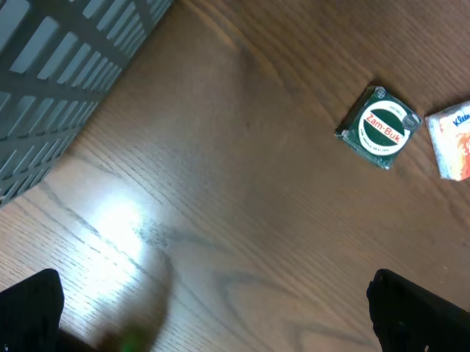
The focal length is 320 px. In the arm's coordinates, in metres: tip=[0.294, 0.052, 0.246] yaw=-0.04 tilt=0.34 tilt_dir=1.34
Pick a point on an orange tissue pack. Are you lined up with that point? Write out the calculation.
Orange tissue pack: at (459, 126)
Going straight down, the gripper lands at: (195, 178)
Error right in the picture ~ 0.268 m
Error up in the picture ~ 0.060 m
Picture right, in the arm's axes = (cos(yaw), sin(yaw)) = (cos(-0.04), sin(-0.04)) = (0.999, -0.040)
Picture up, in the arm's axes = (-sin(yaw), cos(yaw)) = (0.040, 0.999)
Move = error right * picture right + error up * picture up = 0.268 * (0.999, -0.040) + 0.060 * (0.040, 0.999) = (0.270, 0.049) m
Target = tip + move = (0.294, 0.052) + (0.270, 0.049) = (0.564, 0.101) m
Length of the move = sqrt(0.270**2 + 0.049**2) = 0.274 m
Lined up (within 0.02 m)? 0.274 >= 0.02, so no
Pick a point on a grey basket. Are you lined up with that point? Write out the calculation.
Grey basket: at (2, 91)
Going straight down, the gripper lands at: (195, 178)
Error right in the picture ~ -0.086 m
Error up in the picture ~ 0.064 m
Picture right, in the arm's axes = (cos(yaw), sin(yaw)) = (cos(-0.04), sin(-0.04)) = (0.999, -0.040)
Picture up, in the arm's axes = (-sin(yaw), cos(yaw)) = (0.040, 0.999)
Move = error right * picture right + error up * picture up = -0.086 * (0.999, -0.040) + 0.064 * (0.040, 0.999) = (-0.083, 0.067) m
Target = tip + move = (0.294, 0.052) + (-0.083, 0.067) = (0.211, 0.119) m
Length of the move = sqrt((-0.083)**2 + 0.067**2) = 0.107 m
Lined up (within 0.02 m)? 0.107 >= 0.02, so no
